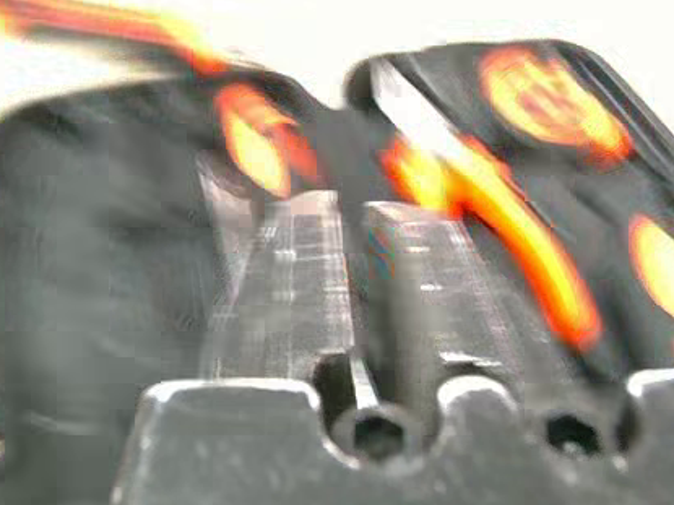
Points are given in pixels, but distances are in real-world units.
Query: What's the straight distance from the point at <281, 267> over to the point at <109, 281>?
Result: Around 0.145 m, point to point.
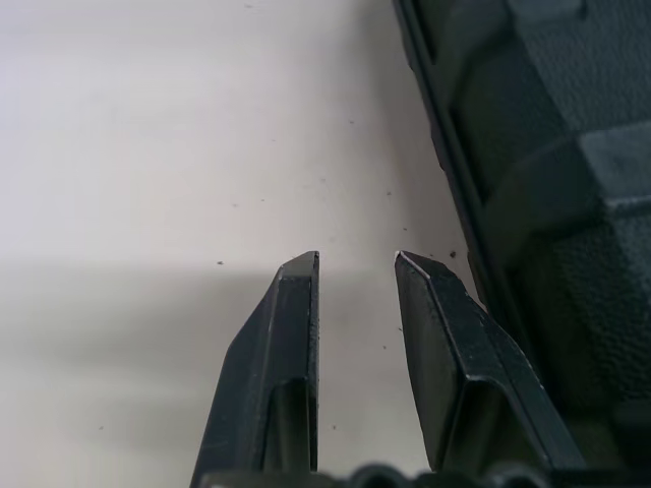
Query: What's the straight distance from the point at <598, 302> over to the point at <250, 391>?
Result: Around 0.062 m, point to point.
